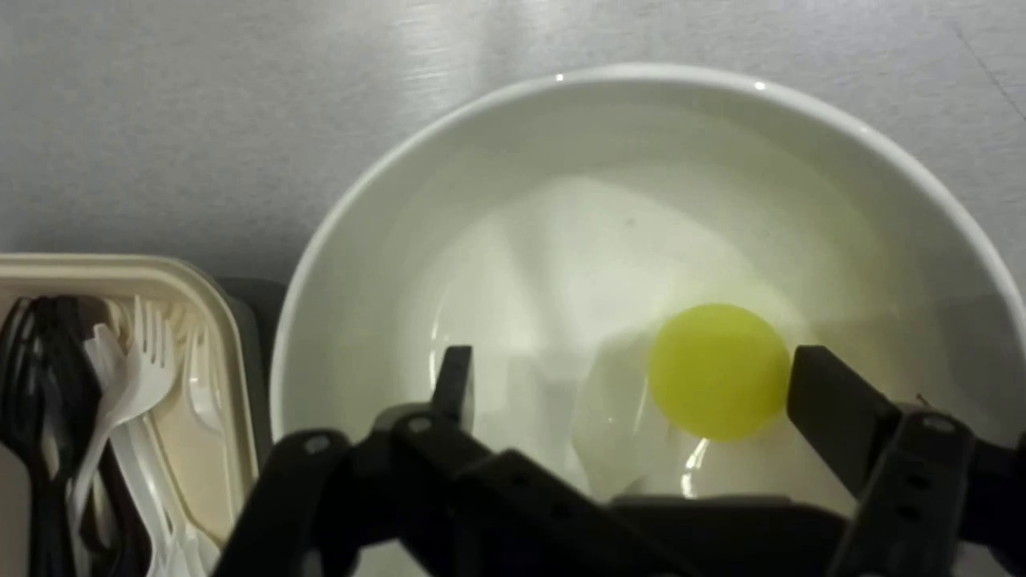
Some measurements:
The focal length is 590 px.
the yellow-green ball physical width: 1.5 inches
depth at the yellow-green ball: 6.5 inches
